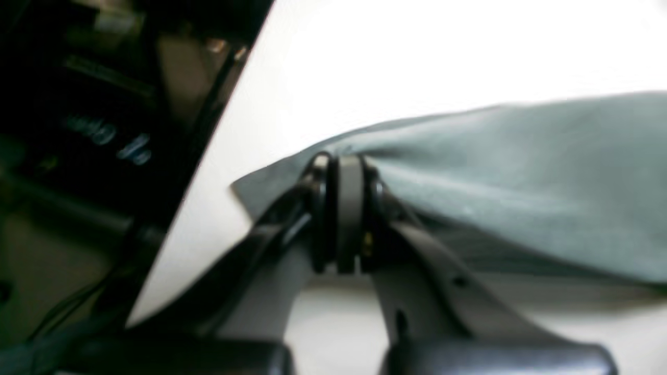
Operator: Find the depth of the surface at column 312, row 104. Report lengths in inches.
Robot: 12.2 inches
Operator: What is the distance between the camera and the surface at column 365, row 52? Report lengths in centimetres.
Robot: 32.3 centimetres
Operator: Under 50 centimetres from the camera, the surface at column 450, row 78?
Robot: yes
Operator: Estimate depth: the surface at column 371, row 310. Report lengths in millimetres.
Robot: 281 millimetres
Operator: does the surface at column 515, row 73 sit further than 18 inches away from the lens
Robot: no
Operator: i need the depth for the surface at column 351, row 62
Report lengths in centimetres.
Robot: 32.0 centimetres
